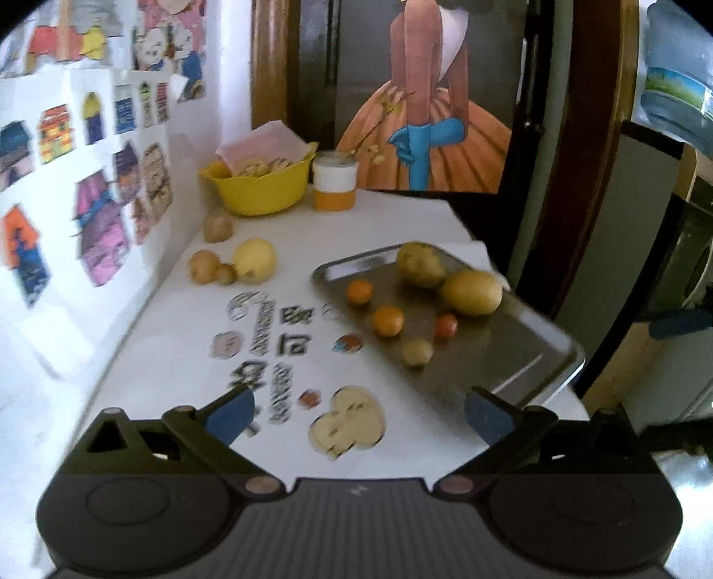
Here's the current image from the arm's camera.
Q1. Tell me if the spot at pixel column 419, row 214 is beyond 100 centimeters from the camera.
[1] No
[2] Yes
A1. 1

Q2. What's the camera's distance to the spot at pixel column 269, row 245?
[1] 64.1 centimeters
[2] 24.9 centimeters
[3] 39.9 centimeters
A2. 3

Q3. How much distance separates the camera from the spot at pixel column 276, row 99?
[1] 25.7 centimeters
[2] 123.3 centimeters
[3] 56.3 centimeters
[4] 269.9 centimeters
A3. 3

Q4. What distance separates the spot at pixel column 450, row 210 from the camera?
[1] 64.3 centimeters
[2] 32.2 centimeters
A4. 1

